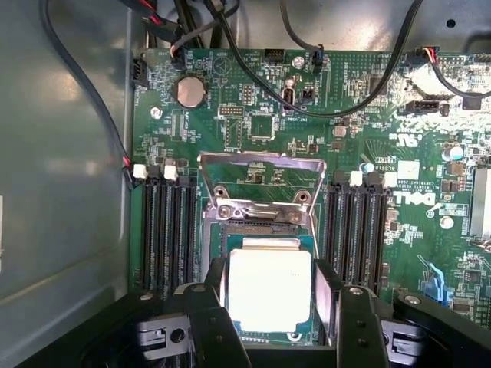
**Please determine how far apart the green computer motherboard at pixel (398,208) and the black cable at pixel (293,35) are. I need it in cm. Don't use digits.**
Thirteen centimetres.

